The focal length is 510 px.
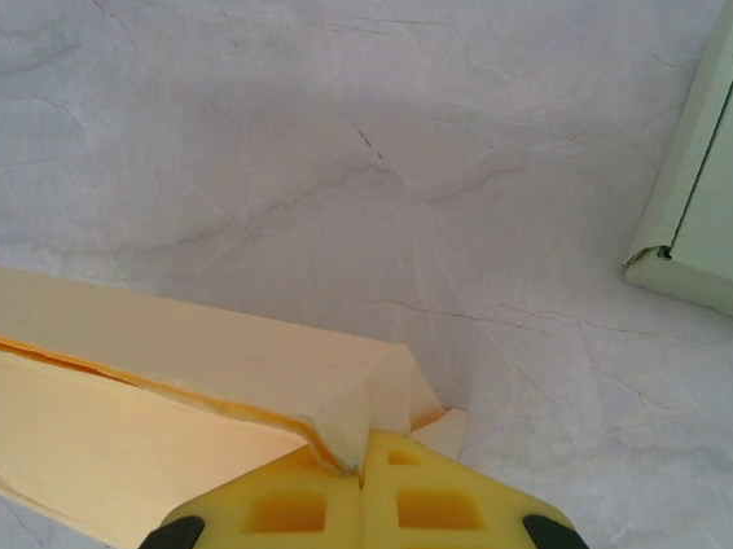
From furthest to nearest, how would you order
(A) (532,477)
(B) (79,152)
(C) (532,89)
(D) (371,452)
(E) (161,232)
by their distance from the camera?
(B) (79,152) > (E) (161,232) > (C) (532,89) > (A) (532,477) > (D) (371,452)

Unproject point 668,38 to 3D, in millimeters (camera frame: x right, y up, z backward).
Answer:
(118, 93, -200)

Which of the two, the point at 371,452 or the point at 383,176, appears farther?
the point at 383,176

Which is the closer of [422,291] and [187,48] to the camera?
[422,291]

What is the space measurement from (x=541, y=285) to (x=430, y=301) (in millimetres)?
43

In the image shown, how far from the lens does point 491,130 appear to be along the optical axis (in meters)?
0.213

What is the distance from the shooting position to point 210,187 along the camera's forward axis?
245 mm

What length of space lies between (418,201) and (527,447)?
0.106m

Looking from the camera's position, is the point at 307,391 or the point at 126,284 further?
the point at 126,284

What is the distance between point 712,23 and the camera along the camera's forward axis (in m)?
0.196

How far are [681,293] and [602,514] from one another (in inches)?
3.23

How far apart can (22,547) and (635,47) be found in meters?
0.355

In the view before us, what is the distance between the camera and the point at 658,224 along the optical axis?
15.3 centimetres

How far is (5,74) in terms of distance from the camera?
0.971 feet

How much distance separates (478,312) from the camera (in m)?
0.203

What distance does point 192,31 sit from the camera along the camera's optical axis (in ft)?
0.863

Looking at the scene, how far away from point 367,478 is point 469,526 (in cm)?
1.5

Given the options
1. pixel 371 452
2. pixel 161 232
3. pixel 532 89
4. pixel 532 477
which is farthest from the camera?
pixel 161 232

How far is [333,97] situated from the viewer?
235 millimetres

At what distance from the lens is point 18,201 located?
0.277 meters

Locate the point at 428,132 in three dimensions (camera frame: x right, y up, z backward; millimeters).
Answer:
(26, 61, -220)

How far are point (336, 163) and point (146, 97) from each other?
11.7 cm

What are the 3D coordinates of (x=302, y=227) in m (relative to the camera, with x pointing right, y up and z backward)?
(-0.029, 0.021, -0.229)
